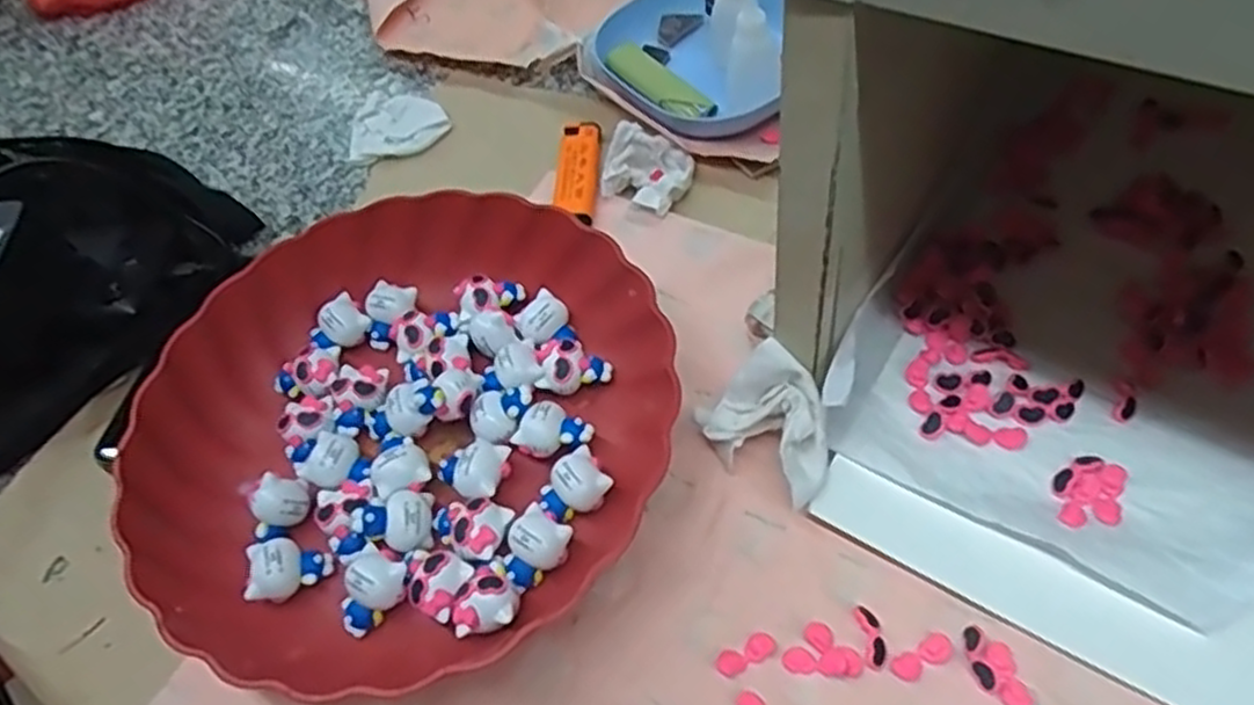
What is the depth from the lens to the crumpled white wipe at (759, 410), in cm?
36.6
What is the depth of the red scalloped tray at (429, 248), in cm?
39.6
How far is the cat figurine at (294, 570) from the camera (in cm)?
37.0
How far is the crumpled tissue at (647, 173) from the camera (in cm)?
48.5
